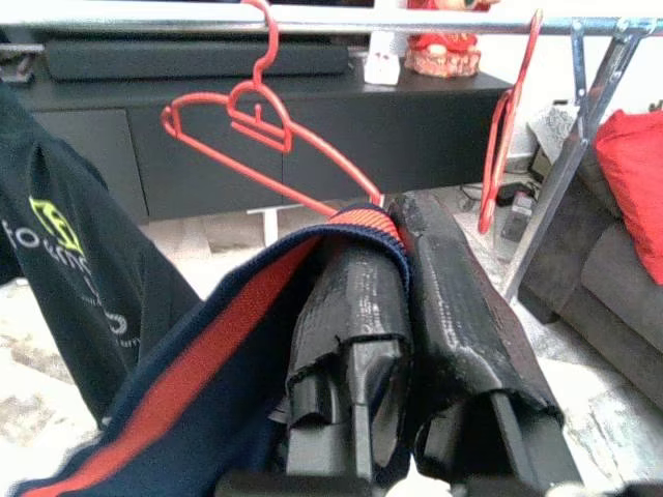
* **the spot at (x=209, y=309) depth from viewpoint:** 88 mm
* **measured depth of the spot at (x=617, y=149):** 867 mm
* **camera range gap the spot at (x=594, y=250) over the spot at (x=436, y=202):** 908 mm
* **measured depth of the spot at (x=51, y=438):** 889 mm
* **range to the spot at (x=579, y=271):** 1052 mm
